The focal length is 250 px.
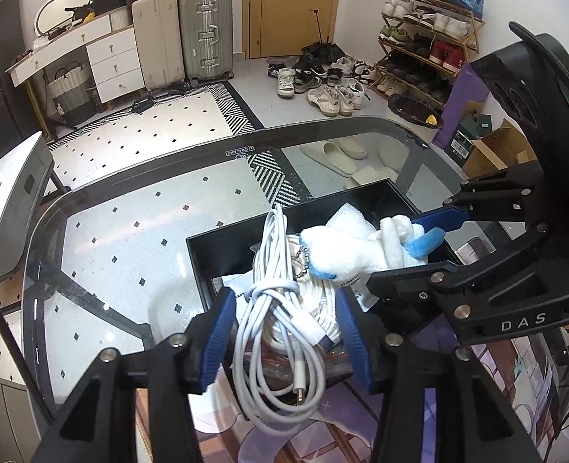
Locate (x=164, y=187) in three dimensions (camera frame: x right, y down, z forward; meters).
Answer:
(-0.163, -0.059, 0.304)

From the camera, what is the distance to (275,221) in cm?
13.9

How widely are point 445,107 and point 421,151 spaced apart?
1.061 meters

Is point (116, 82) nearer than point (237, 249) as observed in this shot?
No

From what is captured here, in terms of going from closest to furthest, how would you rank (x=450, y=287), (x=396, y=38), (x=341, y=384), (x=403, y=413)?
(x=403, y=413), (x=450, y=287), (x=341, y=384), (x=396, y=38)

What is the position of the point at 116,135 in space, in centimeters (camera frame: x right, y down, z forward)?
(-94.6, -53.4, 107.1)

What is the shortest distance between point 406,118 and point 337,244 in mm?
875

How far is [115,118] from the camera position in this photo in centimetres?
119.4

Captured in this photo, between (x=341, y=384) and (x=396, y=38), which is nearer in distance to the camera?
(x=341, y=384)

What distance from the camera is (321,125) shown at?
38.4cm

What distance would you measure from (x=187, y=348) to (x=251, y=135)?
327 mm

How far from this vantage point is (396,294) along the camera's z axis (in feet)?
0.370

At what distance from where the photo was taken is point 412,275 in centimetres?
10.6

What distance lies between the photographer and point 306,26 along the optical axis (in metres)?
1.681

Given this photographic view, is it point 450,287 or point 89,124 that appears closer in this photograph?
point 450,287

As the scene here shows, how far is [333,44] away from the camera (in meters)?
1.753

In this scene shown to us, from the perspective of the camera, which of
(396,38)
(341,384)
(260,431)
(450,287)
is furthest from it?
(396,38)

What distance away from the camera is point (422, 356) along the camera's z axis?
60 mm

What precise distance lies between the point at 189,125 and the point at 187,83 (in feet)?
1.875

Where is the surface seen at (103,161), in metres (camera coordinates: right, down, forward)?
(-0.898, -0.343, 0.940)

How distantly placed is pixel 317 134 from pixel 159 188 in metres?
0.263

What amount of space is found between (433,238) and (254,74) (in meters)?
1.862

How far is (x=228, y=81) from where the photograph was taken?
57.60 inches
